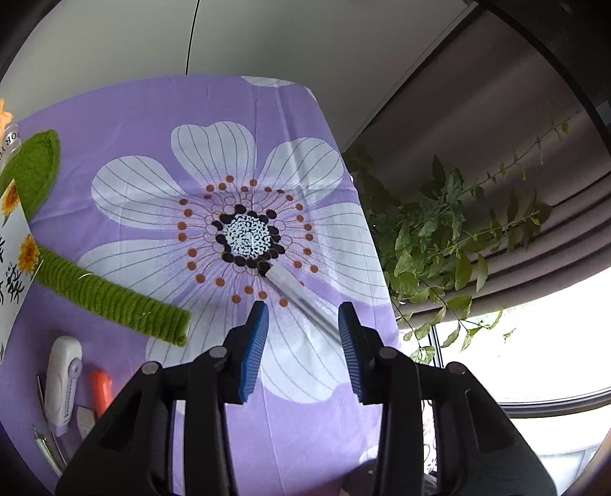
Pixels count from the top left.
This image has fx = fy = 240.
The surface at (x=272, y=71) lies at roughly sixteen inches from the camera.
Seen from the camera, the leafy plant at (x=439, y=237) lies at a depth of fifteen inches.
The additional distance from the camera to the surface at (x=189, y=182), beyond the surface at (x=195, y=400), is four inches.
Comparing how far the purple flowered tablecloth at (x=153, y=115) and the green knitted stem at (x=111, y=294) are from the camera, the farther is the purple flowered tablecloth.
Seen from the camera, the surface at (x=290, y=348) lies at a depth of six inches.
